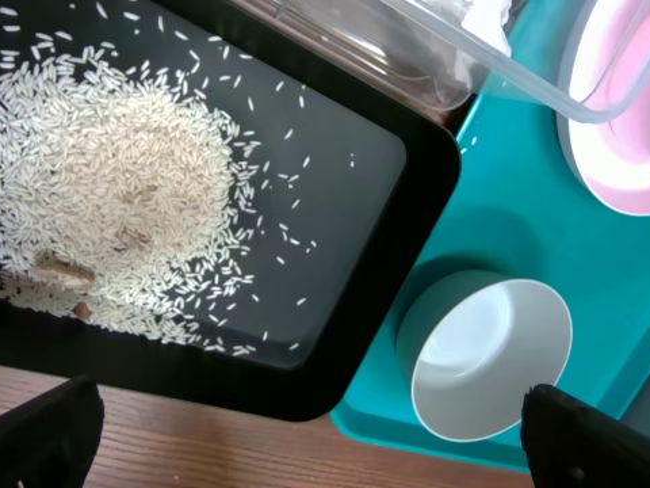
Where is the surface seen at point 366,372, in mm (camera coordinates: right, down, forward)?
(30, 92, 317)

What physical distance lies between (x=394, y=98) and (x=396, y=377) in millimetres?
202

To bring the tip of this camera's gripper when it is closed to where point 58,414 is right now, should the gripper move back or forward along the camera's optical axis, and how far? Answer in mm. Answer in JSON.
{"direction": "back", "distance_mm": 17}

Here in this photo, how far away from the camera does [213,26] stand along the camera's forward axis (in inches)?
8.22

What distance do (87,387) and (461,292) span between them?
225mm

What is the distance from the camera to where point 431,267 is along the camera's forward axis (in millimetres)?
303

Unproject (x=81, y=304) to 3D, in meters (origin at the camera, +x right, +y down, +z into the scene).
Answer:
(-0.133, 0.033, 0.236)

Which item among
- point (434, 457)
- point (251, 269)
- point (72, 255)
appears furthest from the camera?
point (434, 457)

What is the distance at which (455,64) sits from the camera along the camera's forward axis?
0.228m

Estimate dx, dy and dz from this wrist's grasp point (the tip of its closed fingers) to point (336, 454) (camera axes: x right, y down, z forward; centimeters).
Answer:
(1.2, 12.9, 24.5)

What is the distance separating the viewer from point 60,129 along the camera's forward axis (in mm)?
205

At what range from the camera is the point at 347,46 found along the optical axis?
234mm

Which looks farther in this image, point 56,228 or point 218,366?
point 218,366

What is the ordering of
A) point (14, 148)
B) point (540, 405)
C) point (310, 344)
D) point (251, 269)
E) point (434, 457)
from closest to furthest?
point (540, 405), point (14, 148), point (251, 269), point (310, 344), point (434, 457)

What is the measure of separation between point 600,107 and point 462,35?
0.072m

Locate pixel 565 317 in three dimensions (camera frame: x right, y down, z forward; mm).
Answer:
(158, 49, 292)

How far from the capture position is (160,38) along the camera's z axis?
0.678 feet

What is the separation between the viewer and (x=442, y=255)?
0.992 feet

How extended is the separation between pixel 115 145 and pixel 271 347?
15.2cm

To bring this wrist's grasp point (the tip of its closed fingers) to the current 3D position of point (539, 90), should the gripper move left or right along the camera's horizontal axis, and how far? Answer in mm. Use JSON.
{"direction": "right", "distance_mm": 82}

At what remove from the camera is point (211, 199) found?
0.785 ft

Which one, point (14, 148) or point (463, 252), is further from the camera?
point (463, 252)

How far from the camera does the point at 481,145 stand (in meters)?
0.283

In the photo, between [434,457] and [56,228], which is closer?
[56,228]

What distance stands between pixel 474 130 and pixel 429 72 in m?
0.054

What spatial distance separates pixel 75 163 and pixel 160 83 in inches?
2.25

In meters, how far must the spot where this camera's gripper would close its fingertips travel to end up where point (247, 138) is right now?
0.171
